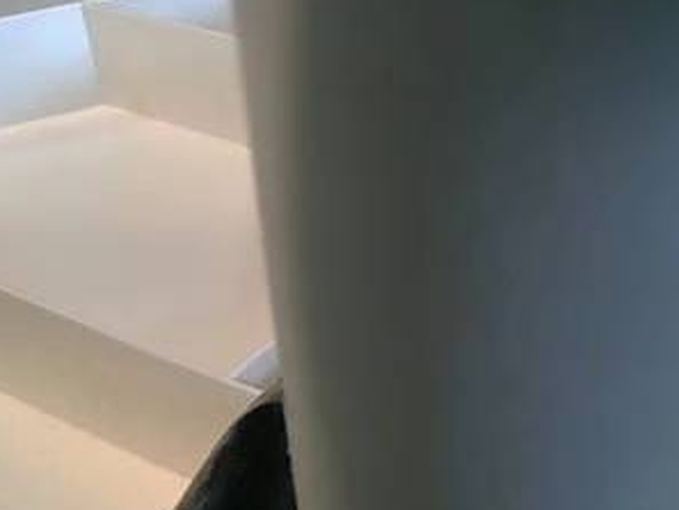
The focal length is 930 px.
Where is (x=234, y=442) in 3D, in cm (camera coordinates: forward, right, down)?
(7.4, -0.8, 1.5)

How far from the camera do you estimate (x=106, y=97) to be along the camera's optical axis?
0.930ft

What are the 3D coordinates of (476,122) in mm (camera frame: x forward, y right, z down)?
(45, 7, -6)

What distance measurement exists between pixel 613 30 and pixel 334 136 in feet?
0.050

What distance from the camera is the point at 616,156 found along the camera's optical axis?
4.4 centimetres

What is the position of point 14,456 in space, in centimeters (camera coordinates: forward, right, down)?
(16.7, -5.6, 3.5)

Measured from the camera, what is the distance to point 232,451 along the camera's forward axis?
0.073 m

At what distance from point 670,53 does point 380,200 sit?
0.016 m

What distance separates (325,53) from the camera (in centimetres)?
4.7

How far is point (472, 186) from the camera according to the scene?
0.046 metres

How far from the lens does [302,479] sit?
0.058 metres

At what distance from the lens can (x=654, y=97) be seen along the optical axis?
0.139ft

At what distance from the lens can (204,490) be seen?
69 mm

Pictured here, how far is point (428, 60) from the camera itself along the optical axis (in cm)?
4.4
